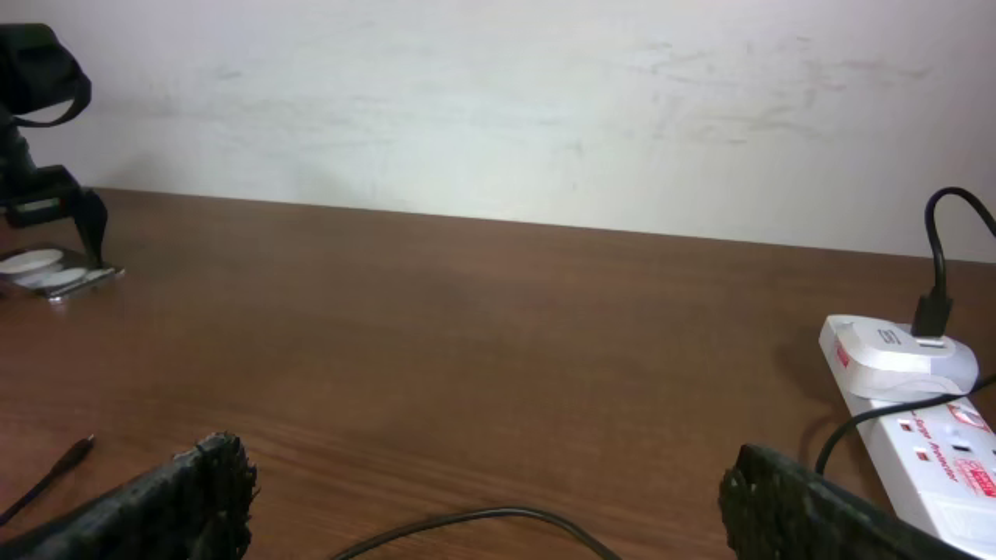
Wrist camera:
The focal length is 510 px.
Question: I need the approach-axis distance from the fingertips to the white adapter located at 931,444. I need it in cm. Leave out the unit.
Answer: 14.8

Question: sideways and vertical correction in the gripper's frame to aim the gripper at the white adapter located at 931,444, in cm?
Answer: right by 24.6; down by 13.1

